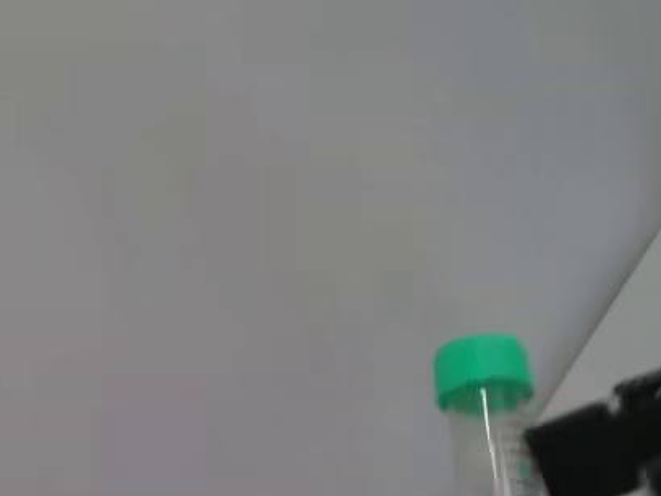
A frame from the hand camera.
Can you see whether pixel 39,51 or pixel 580,183 is farther from the camera?
pixel 580,183
How far away from the viewer does pixel 73,185 sit? No need to be exact.
392 mm
1000 mm: is pixel 365,91 farther than that from the camera? True or false?
false
Which of these two is further from the camera: pixel 524,268, pixel 63,112?
pixel 524,268
